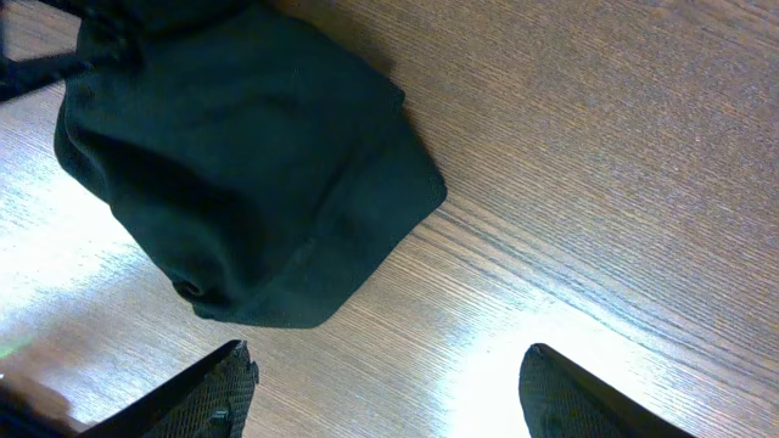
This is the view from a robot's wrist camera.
The forward distance from the fingertips along the gripper's pointing direction to the garment seen at (x=239, y=140) is 160 millimeters.
Viewed through the wrist-mounted camera, the garment seen at (x=239, y=140) is displaced vertically from the gripper's boresight by 15 millimeters up.
The left/right gap between the gripper fingers and the garment seen at (x=239, y=140) measures 89 millimeters to the left.
